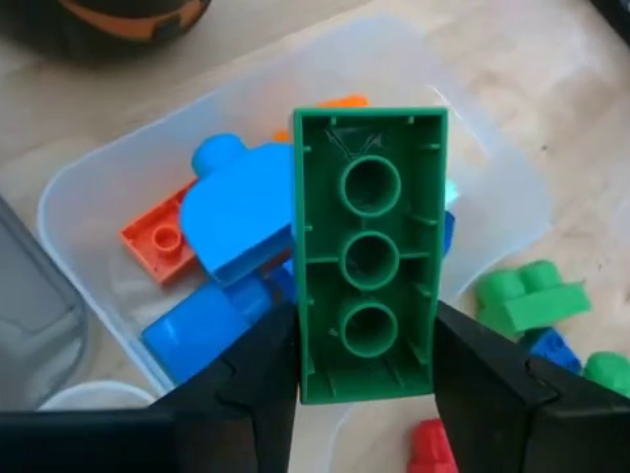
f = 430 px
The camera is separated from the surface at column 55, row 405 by 19 centimetres.
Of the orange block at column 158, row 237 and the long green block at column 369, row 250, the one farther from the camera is the orange block.
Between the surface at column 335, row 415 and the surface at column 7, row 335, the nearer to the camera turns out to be the surface at column 7, row 335.
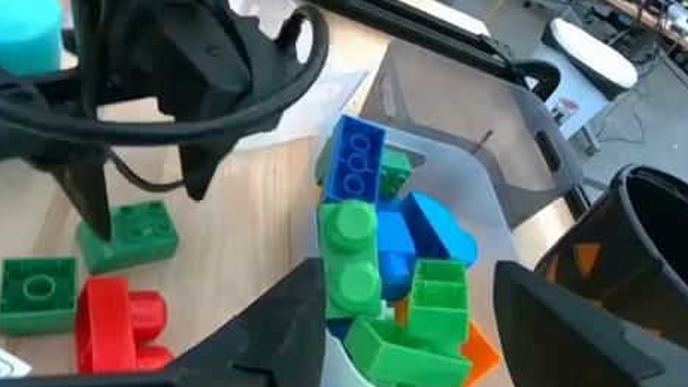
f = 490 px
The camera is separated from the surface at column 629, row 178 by 36 centimetres.
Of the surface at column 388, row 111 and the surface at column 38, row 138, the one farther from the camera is the surface at column 388, row 111.
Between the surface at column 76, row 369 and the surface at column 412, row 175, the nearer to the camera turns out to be the surface at column 76, row 369.
